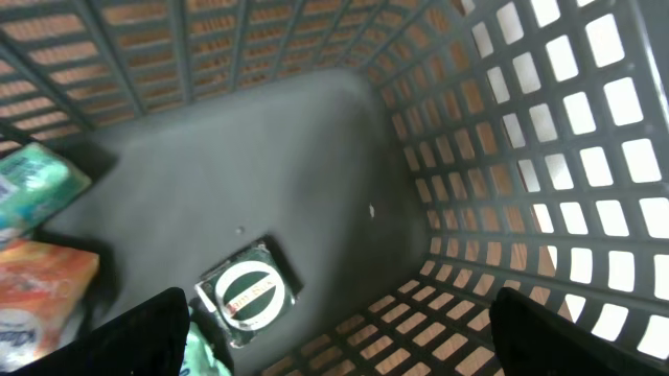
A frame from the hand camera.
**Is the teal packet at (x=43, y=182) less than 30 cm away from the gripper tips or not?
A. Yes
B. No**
A

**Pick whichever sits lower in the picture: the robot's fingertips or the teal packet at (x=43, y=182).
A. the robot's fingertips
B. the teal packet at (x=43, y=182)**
A

